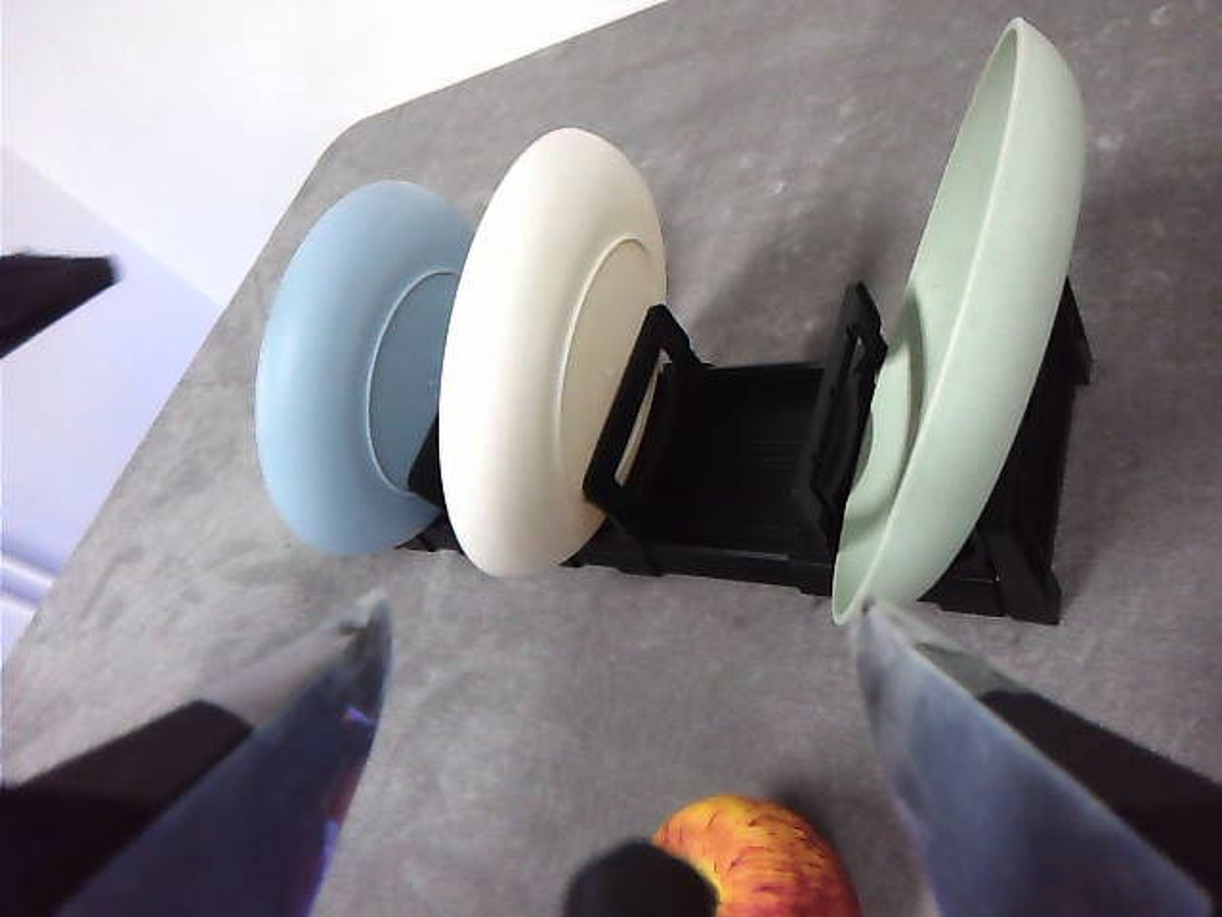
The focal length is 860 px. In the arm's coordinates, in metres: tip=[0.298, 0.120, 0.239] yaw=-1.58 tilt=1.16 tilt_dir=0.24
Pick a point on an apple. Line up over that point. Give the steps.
Apple: pixel (766, 864)
Going straight down, the gripper lands: below the image
Error right in the image ≈ -0.041 m
Error up in the image ≈ 0.014 m
Image right, in the arm's axes = (cos(yaw), sin(yaw)) = (cos(-1.58), sin(-1.58)) = (-0.009, -1.000)
Image up, in the arm's axes = (-sin(yaw), cos(yaw)) = (1.000, -0.009)
Move = error right · image right + error up · image up = -0.041 · (-0.009, -1.000) + 0.014 · (1.000, -0.009) = (0.014, 0.041) m
Target = tip + move = (0.298, 0.120) + (0.014, 0.041) = (0.312, 0.161) m
Length of the move = √(0.014² + 0.041²) = 0.043 m
Lined up before the move (within 0.02 m)? 0.043 ≥ 0.02, so no
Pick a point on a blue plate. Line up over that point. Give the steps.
Blue plate: pixel (354, 339)
Going straight down, the gripper lands: below the image
Error right in the image ≈ -0.175 m
Error up in the image ≈ 0.228 m
Image right, in the arm's axes = (cos(yaw), sin(yaw)) = (cos(-1.58), sin(-1.58)) = (-0.009, -1.000)
Image up, in the arm's axes = (-sin(yaw), cos(yaw)) = (1.000, -0.009)
Move = error right · image right + error up · image up = -0.175 · (-0.009, -1.000) + 0.228 · (1.000, -0.009) = (0.230, 0.173) m
Target = tip + move = (0.298, 0.120) + (0.230, 0.173) = (0.528, 0.293) m
Length of the move = √(0.230² + 0.173²) = 0.288 m
Lined up before the move (within 0.02 m)? 0.288 ≥ 0.02, so no
